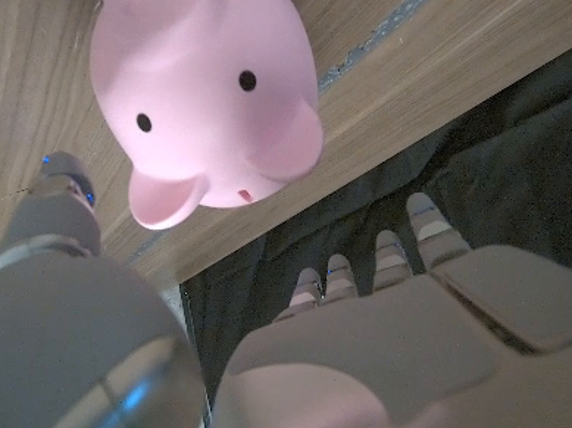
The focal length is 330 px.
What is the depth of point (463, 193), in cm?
48.0
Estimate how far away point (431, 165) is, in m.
0.51
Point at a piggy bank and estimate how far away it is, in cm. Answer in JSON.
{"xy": [202, 65], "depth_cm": 13.1}
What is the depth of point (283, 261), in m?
0.73
